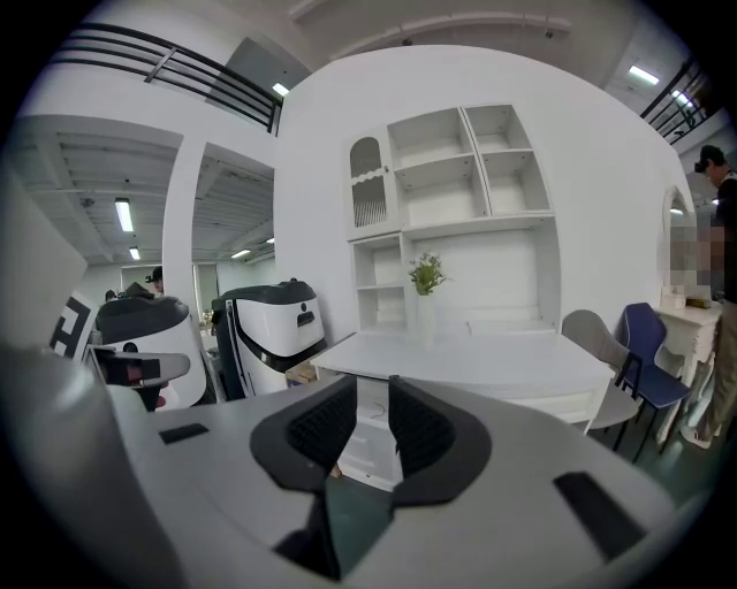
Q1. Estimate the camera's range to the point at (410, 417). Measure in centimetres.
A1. The point at (410, 417) sits about 8.1 cm away.

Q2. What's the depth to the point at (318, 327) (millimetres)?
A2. Approximately 1141 mm.

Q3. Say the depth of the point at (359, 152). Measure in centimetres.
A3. 80.2 cm from the camera.

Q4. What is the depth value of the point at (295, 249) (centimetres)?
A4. The depth is 142.1 cm.

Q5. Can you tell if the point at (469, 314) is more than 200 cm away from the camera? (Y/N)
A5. N.

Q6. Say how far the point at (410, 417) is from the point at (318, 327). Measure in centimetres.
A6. Roughly 114.0 cm in a straight line.

